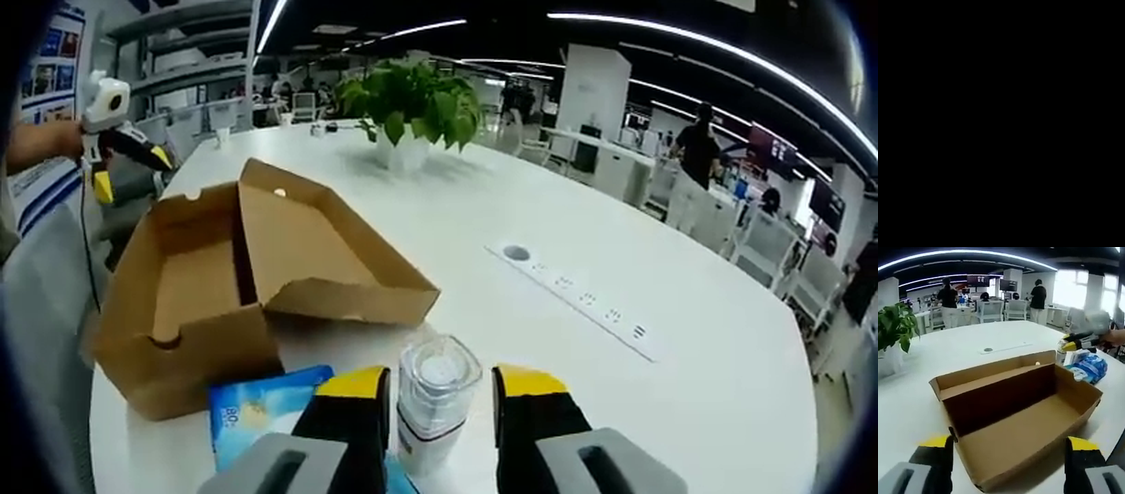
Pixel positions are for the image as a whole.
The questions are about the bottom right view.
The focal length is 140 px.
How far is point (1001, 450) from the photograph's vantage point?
221 millimetres

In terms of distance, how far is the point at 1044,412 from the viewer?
302 mm

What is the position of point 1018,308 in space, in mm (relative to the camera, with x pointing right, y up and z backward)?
(406, 1571, -3113)

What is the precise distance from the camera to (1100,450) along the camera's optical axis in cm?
19.4

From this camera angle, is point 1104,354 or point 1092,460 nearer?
point 1092,460

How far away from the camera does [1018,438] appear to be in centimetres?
24.4

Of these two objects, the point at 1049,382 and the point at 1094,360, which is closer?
the point at 1049,382

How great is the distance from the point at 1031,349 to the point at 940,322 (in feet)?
9.032

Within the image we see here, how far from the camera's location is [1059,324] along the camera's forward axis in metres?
4.150

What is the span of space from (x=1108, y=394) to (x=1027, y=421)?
320mm

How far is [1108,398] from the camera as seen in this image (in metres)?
0.333

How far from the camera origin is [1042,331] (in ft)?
3.163

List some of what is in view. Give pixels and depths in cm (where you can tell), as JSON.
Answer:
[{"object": "potted plant", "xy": [879, 334]}, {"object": "brown cardboard shoe box", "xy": [1016, 420], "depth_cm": 28.5}, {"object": "packet", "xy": [1089, 366], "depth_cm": 42.8}]

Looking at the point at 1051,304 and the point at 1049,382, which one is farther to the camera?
the point at 1051,304

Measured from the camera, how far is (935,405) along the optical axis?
12.53 inches

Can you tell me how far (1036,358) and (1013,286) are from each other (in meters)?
3.630

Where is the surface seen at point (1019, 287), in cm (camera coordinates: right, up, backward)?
(76.9, 381.7, -525.6)

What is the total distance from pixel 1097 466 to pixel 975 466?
0.678 feet
